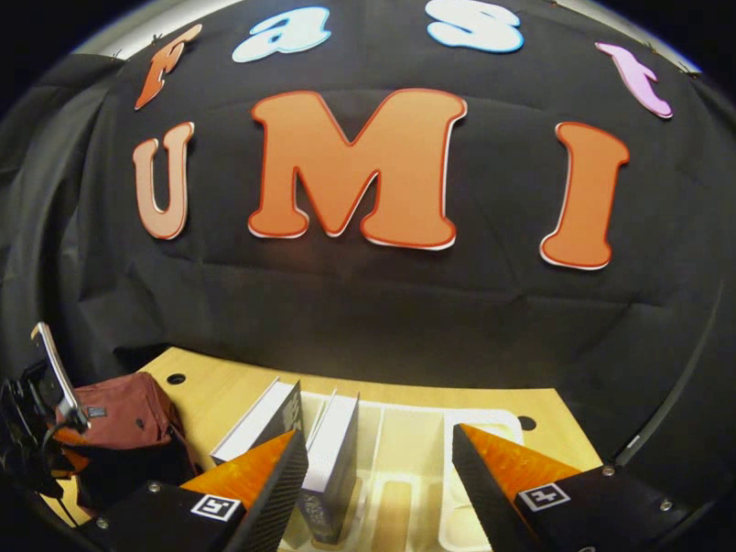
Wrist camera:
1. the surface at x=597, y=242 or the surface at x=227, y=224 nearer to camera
The surface at x=597, y=242.
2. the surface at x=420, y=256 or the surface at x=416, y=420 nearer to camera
The surface at x=416, y=420.
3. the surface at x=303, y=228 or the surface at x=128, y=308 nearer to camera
The surface at x=303, y=228.
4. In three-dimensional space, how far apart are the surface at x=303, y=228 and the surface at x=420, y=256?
About 217 mm.
